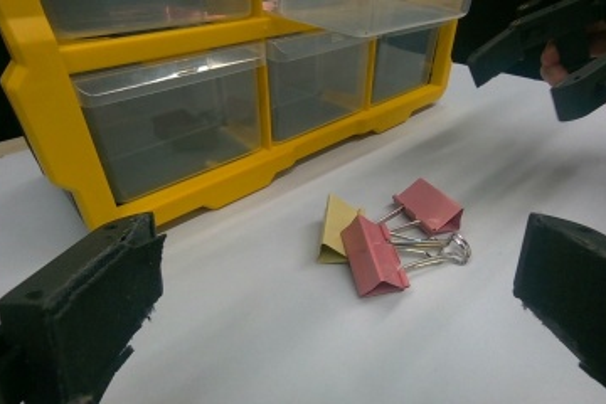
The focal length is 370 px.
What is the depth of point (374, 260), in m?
0.194
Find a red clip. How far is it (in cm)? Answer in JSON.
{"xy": [374, 265], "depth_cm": 19.3}
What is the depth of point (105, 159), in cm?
20.9
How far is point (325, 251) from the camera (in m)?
0.230
